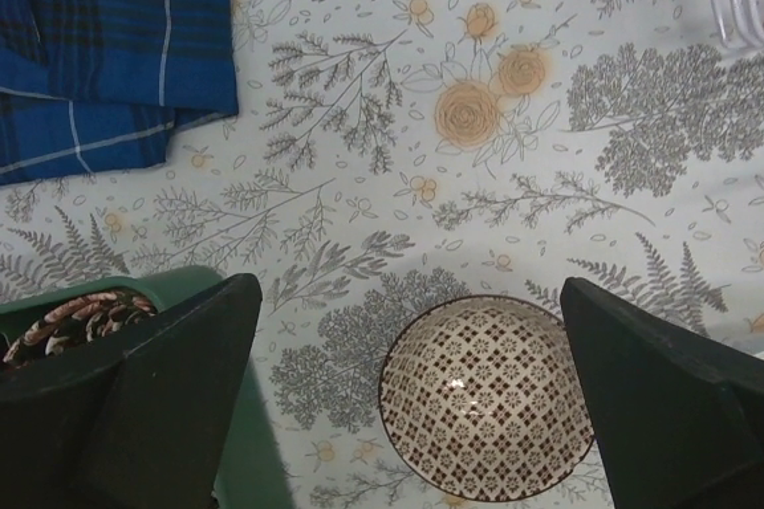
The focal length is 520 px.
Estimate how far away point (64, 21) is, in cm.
32.2
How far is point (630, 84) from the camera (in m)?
0.304
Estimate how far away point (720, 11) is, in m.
0.293
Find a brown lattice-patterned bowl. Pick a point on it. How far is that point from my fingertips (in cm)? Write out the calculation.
Where the fingertips would meet: pixel (409, 287), depth ≈ 14.9 cm
Brown lattice-patterned bowl: pixel (486, 395), depth ≈ 27.8 cm
Forward = object depth - fingertip depth = 27.8 - 14.9 = 12.9 cm
Right of the fingertips ≈ 4.0 cm
Down from the fingertips ≈ 7.4 cm
Distance = √(forward² + right² + down²) = √(12.9² + 4.0² + 7.4²) = 15.4 cm
